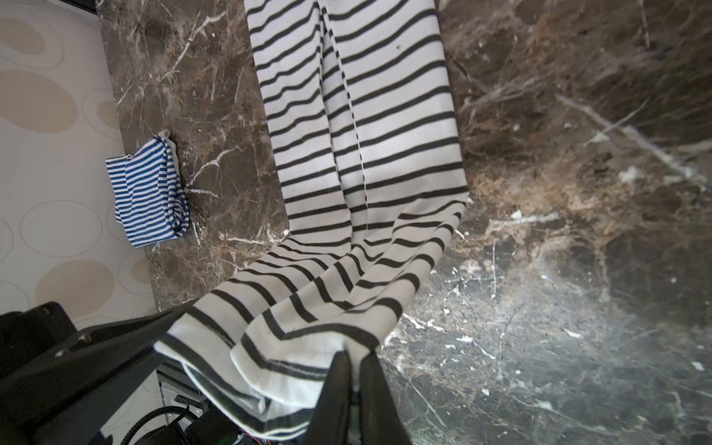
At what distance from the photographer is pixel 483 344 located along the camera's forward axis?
0.21 metres

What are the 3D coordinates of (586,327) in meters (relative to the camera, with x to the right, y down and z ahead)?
(0.160, 0.069, 0.172)

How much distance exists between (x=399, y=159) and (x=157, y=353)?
21.0cm

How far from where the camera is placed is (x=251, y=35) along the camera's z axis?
285 mm

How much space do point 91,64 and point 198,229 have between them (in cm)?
46.5

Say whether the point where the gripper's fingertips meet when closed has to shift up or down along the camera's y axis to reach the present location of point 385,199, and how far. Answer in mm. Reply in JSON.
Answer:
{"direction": "up", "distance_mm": 69}

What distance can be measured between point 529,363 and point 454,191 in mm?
137

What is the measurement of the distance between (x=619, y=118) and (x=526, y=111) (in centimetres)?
4.9

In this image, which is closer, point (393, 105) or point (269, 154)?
point (393, 105)

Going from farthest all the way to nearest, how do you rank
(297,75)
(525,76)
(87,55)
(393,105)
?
1. (87,55)
2. (297,75)
3. (393,105)
4. (525,76)

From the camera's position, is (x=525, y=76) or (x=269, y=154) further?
(x=269, y=154)

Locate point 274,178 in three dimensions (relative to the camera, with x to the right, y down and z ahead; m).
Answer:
(-0.099, -0.048, 0.306)

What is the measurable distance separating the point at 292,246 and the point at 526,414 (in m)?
0.25

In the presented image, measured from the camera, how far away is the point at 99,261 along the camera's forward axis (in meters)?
0.52

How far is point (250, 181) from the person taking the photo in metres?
0.33

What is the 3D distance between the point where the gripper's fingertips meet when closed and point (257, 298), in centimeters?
10.5

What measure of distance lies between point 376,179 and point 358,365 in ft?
0.55

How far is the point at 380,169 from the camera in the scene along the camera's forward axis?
228mm

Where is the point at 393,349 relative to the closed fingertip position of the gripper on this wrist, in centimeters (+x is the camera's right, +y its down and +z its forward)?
(3.8, 7.1, 15.7)

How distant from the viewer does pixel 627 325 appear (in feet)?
0.53

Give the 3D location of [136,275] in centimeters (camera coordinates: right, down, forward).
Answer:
(-50.1, 11.7, 57.0)

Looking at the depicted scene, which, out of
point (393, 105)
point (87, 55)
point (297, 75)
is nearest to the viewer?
point (393, 105)

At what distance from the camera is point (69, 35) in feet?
1.67

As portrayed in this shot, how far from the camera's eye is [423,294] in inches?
9.00

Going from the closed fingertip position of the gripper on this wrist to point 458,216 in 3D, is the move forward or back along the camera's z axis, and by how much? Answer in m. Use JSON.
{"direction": "forward", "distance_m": 0.095}

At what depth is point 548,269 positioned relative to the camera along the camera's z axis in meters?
0.18

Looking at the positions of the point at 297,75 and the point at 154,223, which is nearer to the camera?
the point at 297,75
